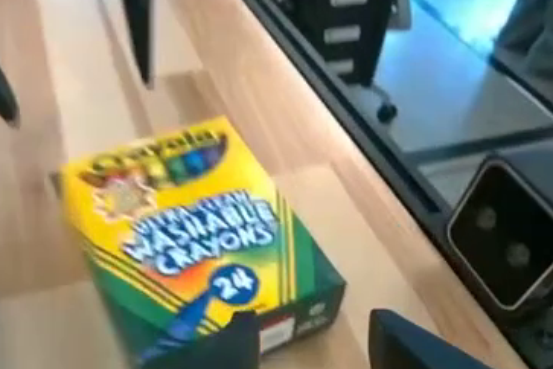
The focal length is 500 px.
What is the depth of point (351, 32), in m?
0.575
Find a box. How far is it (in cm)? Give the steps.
Pixel: (204, 252)
Endpoints: (96, 287), (288, 208)
Size in the image = √((288 − 96)² + (287 − 208)²) = 208 px
Real size ≈ 7.1 cm
Distance = focal length × real size ÷ size in the image = 500 × 7.1 ÷ 208 = 17.1 cm
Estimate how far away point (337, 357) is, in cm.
17.8
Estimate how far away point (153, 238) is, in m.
0.166
